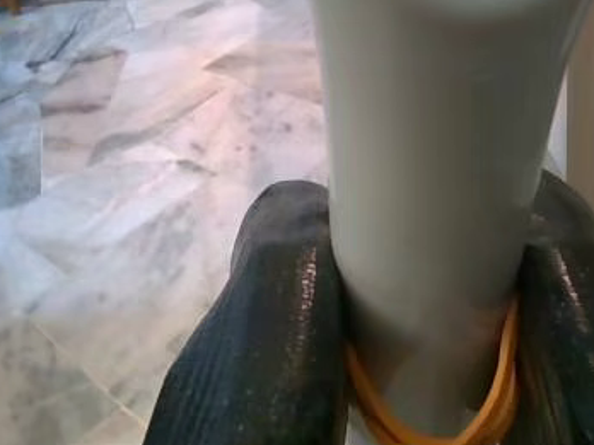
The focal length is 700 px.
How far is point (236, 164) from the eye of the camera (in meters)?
1.541

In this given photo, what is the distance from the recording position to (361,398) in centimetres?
7.7

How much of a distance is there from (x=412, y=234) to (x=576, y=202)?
1.13 inches

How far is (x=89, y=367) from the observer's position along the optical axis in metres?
1.189

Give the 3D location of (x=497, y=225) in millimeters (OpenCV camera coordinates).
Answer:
(19, 0, 65)

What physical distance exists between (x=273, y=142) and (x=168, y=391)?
4.987 feet

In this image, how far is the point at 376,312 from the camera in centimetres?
7.2

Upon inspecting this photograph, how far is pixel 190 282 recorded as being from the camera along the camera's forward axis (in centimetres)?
128.8

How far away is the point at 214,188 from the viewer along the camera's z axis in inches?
58.72

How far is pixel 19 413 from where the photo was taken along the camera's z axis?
115.3cm

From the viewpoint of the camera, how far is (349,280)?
72mm

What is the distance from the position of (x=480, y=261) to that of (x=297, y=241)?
0.019 meters

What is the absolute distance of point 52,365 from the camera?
1.214m

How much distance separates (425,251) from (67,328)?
128.6cm

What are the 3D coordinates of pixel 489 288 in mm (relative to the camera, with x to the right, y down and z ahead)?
(19, 7, 70)

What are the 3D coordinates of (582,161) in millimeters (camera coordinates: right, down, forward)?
(457, -98, 1073)
